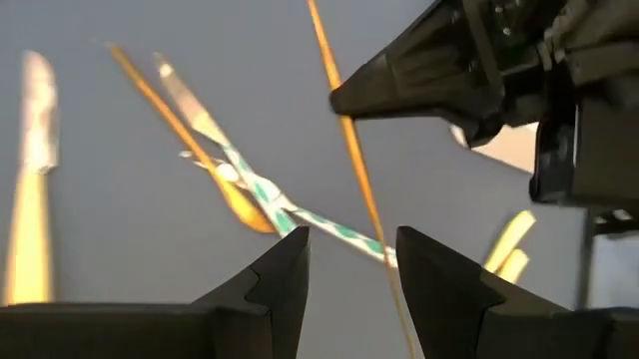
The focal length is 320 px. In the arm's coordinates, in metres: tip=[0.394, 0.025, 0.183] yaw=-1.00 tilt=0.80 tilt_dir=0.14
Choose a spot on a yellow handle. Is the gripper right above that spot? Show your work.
Yellow handle: at (27, 283)
Spot straight below the gripper: (248, 278)
Offset right in the picture ≈ -0.143 m
Offset up in the picture ≈ -0.007 m
Picture right, in the arm's axes = (cos(yaw), sin(yaw)) = (cos(-1.00), sin(-1.00)) = (0.540, -0.841)
Picture up, in the arm's axes = (-sin(yaw), cos(yaw)) = (0.841, 0.540)
Move = offset right × picture right + offset up × picture up = -0.143 × (0.540, -0.841) + (-0.007) × (0.841, 0.540) = (-0.083, 0.116) m
Goal = tip + move = (0.394, 0.025) + (-0.083, 0.116) = (0.311, 0.141) m
Length of the move = √((-0.083)² + 0.116²) = 0.143 m
Lined up (within 0.02 m)? 0.143 ≥ 0.02, so no
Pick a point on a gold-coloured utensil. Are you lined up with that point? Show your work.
Gold-coloured utensil: at (247, 212)
Spot straight below the gripper: (248, 278)
Offset right in the picture ≈ -0.006 m
Offset up in the picture ≈ 0.056 m
Picture right, in the arm's axes = (cos(yaw), sin(yaw)) = (cos(-1.00), sin(-1.00)) = (0.540, -0.841)
Picture up, in the arm's axes = (-sin(yaw), cos(yaw)) = (0.841, 0.540)
Move = offset right × picture right + offset up × picture up = -0.006 × (0.540, -0.841) + 0.056 × (0.841, 0.540) = (0.044, 0.035) m
Goal = tip + move = (0.394, 0.025) + (0.044, 0.035) = (0.438, 0.060) m
Length of the move = √(0.044² + 0.035²) = 0.056 m
Lined up (within 0.02 m)? 0.056 ≥ 0.02, so no
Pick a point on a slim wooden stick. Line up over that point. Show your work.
Slim wooden stick: at (353, 146)
Spot straight below the gripper: (248, 278)
Offset right in the picture ≈ 0.101 m
Offset up in the picture ≈ 0.141 m
Picture right, in the arm's axes = (cos(yaw), sin(yaw)) = (cos(-1.00), sin(-1.00)) = (0.540, -0.841)
Picture up, in the arm's axes = (-sin(yaw), cos(yaw)) = (0.841, 0.540)
Move = offset right × picture right + offset up × picture up = 0.101 × (0.540, -0.841) + 0.141 × (0.841, 0.540) = (0.173, -0.009) m
Goal = tip + move = (0.394, 0.025) + (0.173, -0.009) = (0.567, 0.016) m
Length of the move = √(0.173² + (-0.009)²) = 0.173 m
Lined up before the move (within 0.02 m)? 0.173 ≥ 0.02, so no
